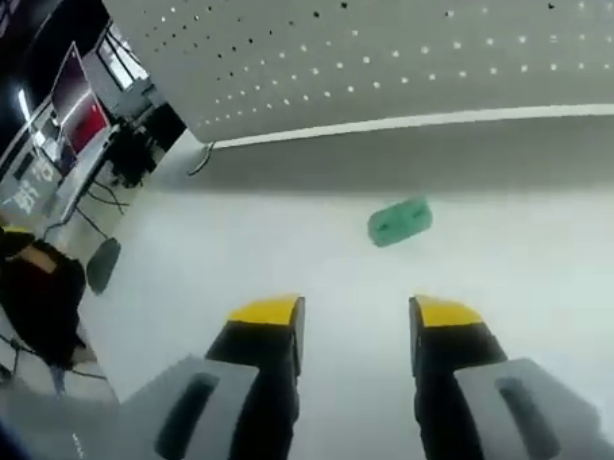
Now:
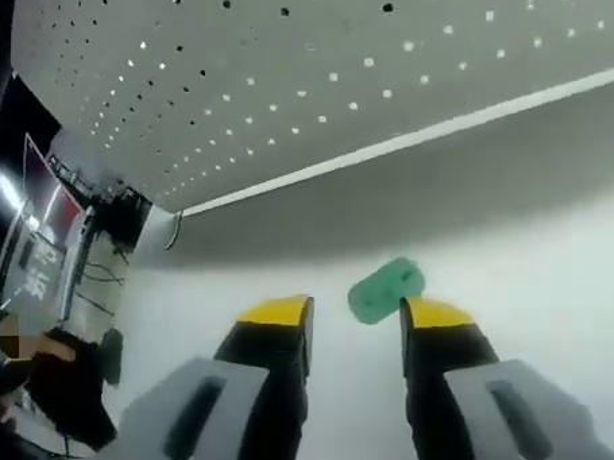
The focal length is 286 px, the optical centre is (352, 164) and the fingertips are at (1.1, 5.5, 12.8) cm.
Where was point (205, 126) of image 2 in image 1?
[254, 73]
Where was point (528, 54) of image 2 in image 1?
[544, 74]
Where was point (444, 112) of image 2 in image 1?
[467, 104]
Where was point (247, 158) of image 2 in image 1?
[283, 107]
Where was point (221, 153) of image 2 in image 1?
[261, 98]
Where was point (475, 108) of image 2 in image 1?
[491, 107]
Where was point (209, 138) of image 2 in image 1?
[255, 84]
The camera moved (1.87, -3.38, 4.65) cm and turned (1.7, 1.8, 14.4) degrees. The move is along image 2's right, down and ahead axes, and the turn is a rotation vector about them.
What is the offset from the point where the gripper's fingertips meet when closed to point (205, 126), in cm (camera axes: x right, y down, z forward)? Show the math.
Match in image 1: (254, 73)
Lens distortion: too large to triangulate
Depth ≈ 21.4 cm
Right of the camera ≈ -12.2 cm
Down from the camera ≈ -3.2 cm
Offset = (right, down, depth) - fingertips = (-12.2, -3.2, 21.4) - (1.1, 5.5, 12.8) = (-13.3, -8.7, 8.6) cm
Would closing now pinch that exact spot? no
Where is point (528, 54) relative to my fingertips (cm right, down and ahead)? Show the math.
Match in image 1: (544, 74)
Lens distortion: too large to triangulate
Depth ≈ 14.2 cm
Right of the camera ≈ 10.8 cm
Down from the camera ≈ -6.7 cm
Offset = (right, down, depth) - fingertips = (10.8, -6.7, 14.2) - (1.1, 5.5, 12.8) = (9.7, -12.2, 1.4) cm
Would closing now pinch that exact spot? no
